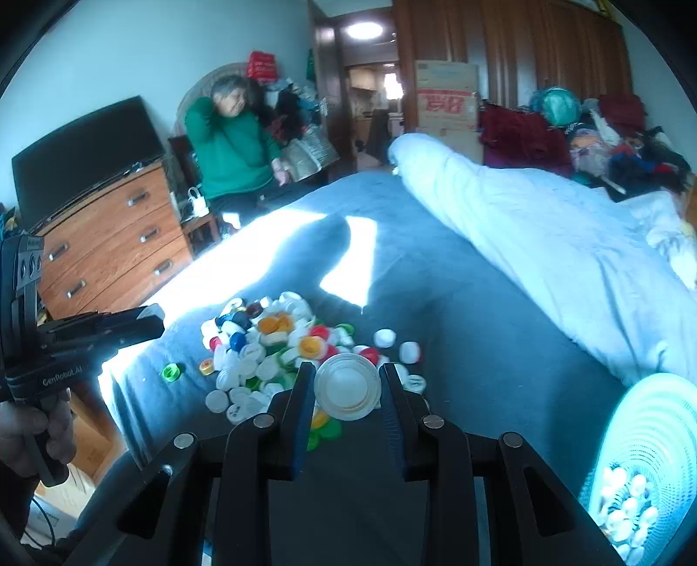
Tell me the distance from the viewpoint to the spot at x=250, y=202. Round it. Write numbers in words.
one hundred nineteen centimetres

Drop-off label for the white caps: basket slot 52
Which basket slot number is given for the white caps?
Slot 52

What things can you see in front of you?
I can see a bed with a pile of plastic caps, a basket, a light blue blanket, a wooden dresser, a TV, a cardboard box, and a person in a green top.

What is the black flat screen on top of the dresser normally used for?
Watching shows and videos

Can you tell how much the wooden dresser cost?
No, I can't tell the dresser's price from what I see.

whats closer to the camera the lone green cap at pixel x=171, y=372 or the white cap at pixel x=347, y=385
the white cap

